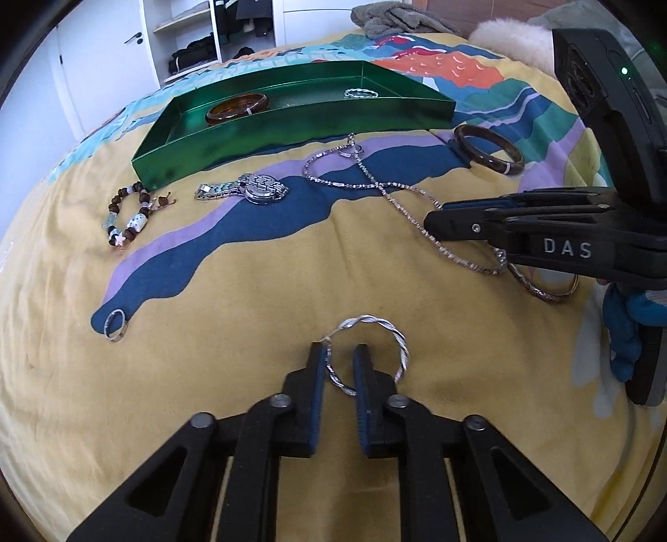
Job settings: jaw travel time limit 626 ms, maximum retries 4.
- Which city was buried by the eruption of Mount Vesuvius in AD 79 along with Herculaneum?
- Pompeii
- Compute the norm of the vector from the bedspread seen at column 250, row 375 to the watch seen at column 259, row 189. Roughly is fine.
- roughly 11 centimetres
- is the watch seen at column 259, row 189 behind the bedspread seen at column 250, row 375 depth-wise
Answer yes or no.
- Yes.
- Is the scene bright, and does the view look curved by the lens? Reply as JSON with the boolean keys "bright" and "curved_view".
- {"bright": true, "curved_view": true}
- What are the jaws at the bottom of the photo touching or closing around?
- They are at the near edge of a twisted silver-coloured hoop that looks like a bracelet.
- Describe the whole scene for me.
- Several pieces of jewellery, including bracelets and a chain, are spread over a colourful patterned cloth, with a green tray behind them. Black gripper jaws reach in from the bottom, and another black device marked DAS is on the right. A white door and open shelves are in the background.
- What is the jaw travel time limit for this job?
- 626 ms
